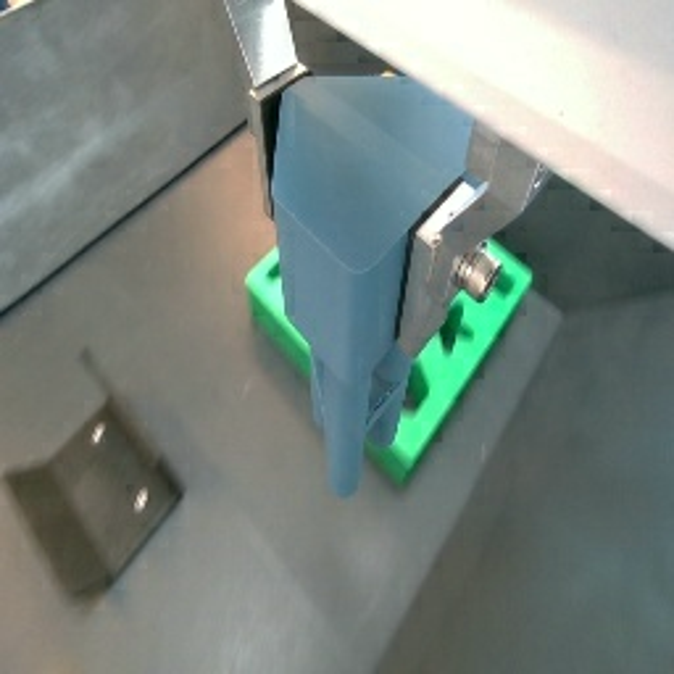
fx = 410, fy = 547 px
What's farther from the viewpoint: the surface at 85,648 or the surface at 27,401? the surface at 27,401
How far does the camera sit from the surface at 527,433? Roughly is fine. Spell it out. forty-one centimetres
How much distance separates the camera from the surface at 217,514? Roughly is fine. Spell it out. thirty-nine centimetres
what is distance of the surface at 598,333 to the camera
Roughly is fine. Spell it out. forty-four centimetres
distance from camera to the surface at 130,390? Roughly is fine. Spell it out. forty-five centimetres
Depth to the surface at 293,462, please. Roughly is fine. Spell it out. forty-two centimetres
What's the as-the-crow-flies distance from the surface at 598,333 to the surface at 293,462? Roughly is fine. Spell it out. thirty-four centimetres
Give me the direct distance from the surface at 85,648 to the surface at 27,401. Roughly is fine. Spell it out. twenty-one centimetres
